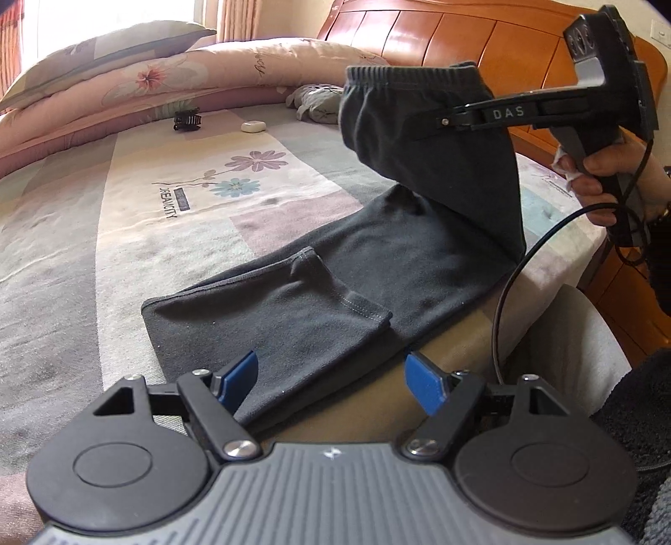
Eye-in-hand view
What depth does the camera see the spot at pixel (250,65) at, in cm? Leave out the unit. Answer: 72.8
What depth does the camera see the spot at pixel (297,125) at, in cm? Leave out the unit. Answer: 68.1
Need depth of the spot at pixel (147,218) from the camera. I need it in cm. Leave out the unit. Answer: 34.8
How far back from the lens is the spot at pixel (426,265), in cm? Leave out the unit. Answer: 30.7
